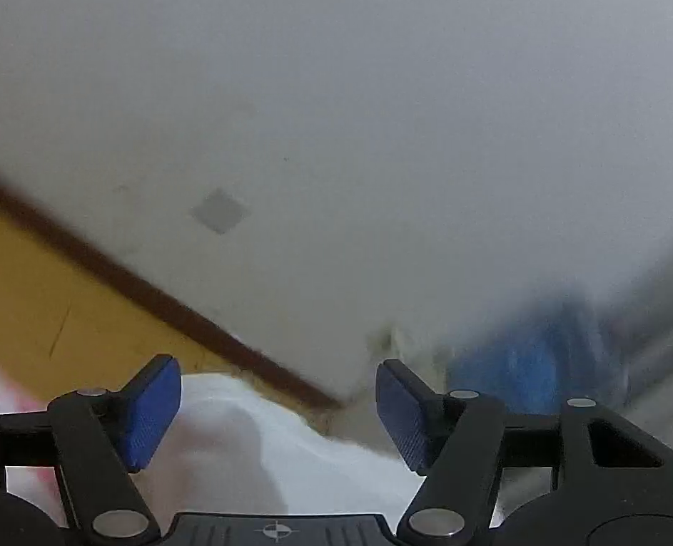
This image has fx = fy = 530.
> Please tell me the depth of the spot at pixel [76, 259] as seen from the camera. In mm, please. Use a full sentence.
The camera sees the spot at pixel [76, 259] at a depth of 1017 millimetres.
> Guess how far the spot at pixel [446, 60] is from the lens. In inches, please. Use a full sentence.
In camera coordinates, the spot at pixel [446, 60] has a depth of 34.2 inches.
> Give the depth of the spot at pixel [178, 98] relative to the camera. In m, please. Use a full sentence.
The camera sees the spot at pixel [178, 98] at a depth of 0.874 metres.
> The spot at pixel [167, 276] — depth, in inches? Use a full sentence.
Looking through the camera, the spot at pixel [167, 276] is about 44.9 inches away.
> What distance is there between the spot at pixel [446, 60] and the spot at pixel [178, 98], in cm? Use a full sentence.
distance from the spot at pixel [446, 60] to the spot at pixel [178, 98] is roughly 47.3 centimetres
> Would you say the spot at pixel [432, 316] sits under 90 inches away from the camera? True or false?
true
